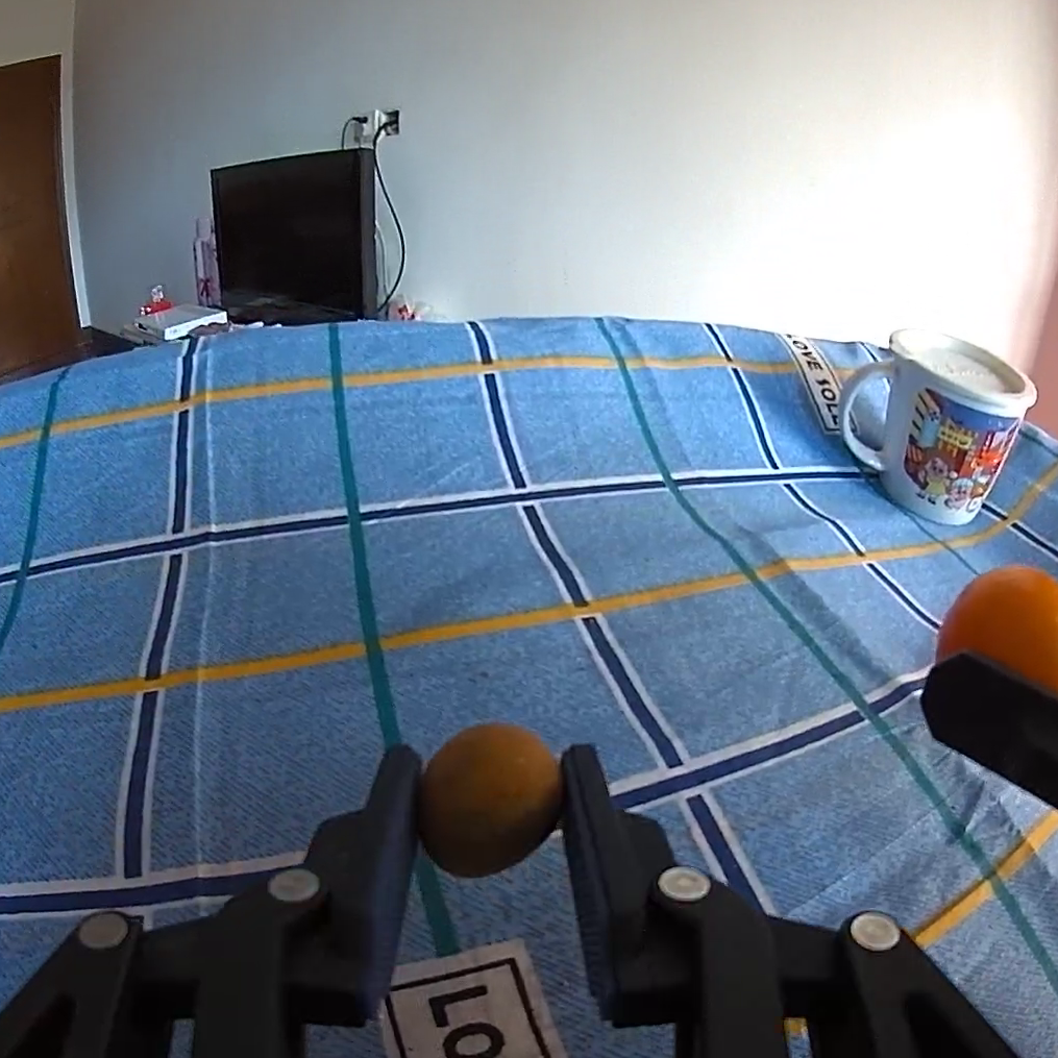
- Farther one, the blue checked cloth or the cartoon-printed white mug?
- the cartoon-printed white mug
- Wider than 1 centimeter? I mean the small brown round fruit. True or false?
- true
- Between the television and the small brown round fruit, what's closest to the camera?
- the small brown round fruit
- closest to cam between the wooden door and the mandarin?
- the mandarin
